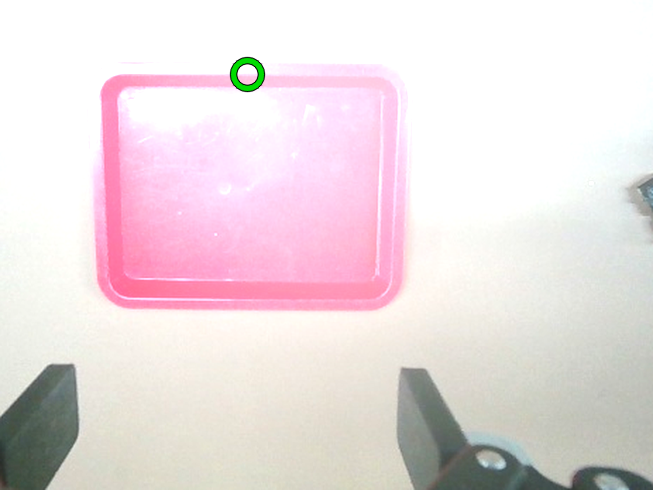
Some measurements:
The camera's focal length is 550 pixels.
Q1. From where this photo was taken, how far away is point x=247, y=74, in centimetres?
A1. 56.2

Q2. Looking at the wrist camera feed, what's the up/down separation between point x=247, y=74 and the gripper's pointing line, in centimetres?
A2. up 14.9

